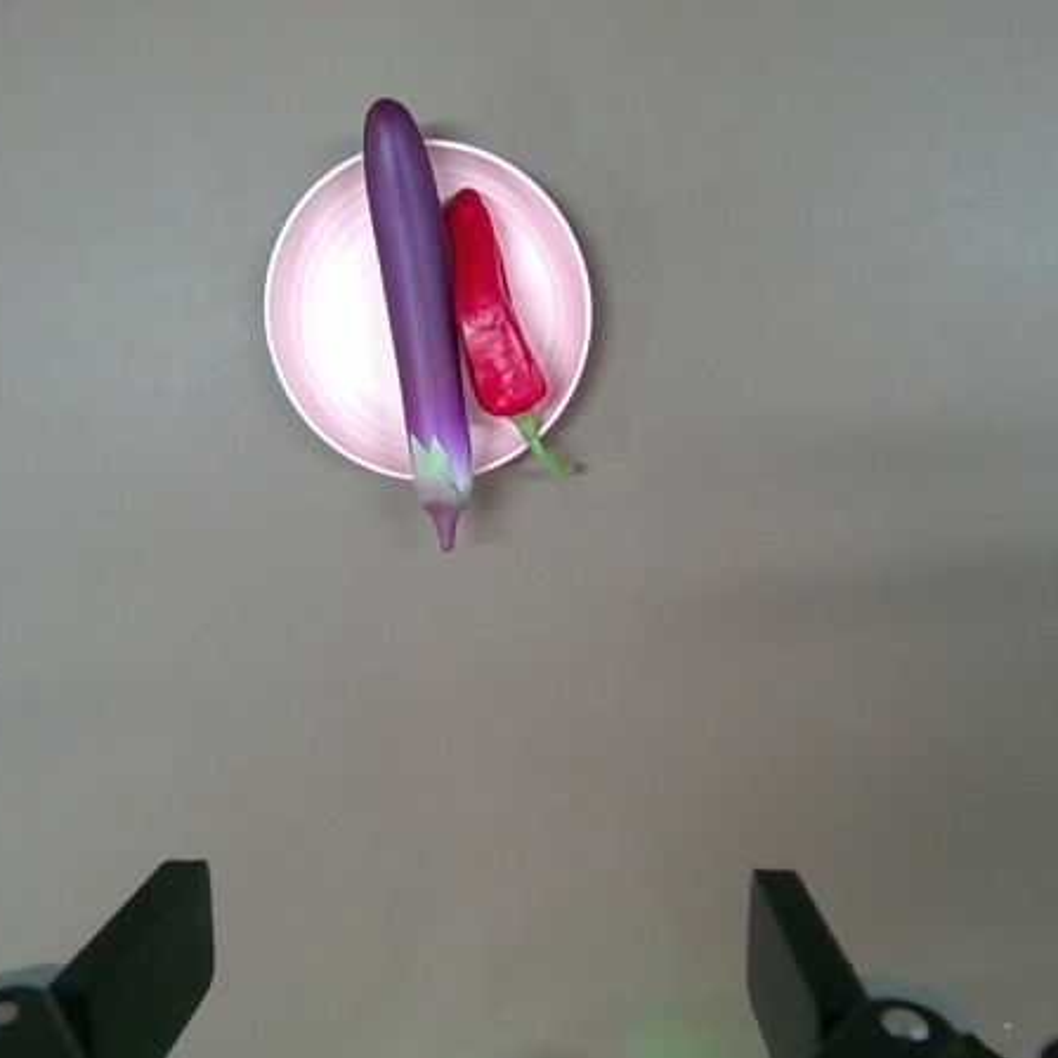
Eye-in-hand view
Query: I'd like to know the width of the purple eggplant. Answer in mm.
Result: 36mm
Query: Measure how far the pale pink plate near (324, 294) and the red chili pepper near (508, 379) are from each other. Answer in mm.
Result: 135mm
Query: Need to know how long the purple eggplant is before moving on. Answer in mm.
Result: 236mm
